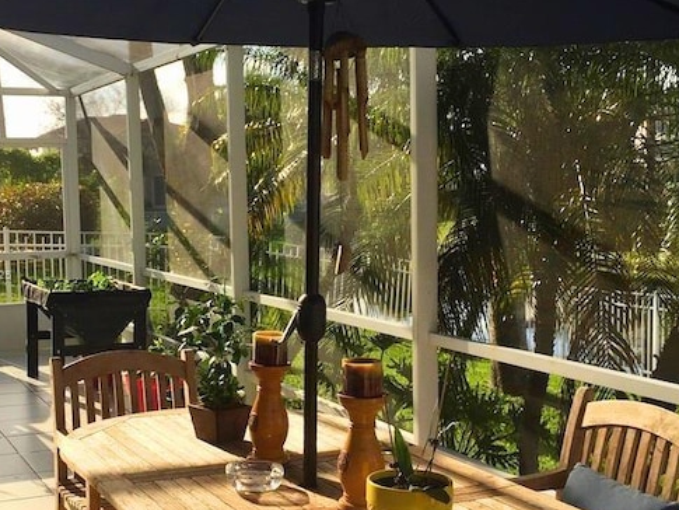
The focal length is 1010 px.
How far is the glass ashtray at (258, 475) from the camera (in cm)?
243.0
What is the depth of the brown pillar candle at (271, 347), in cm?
262.7
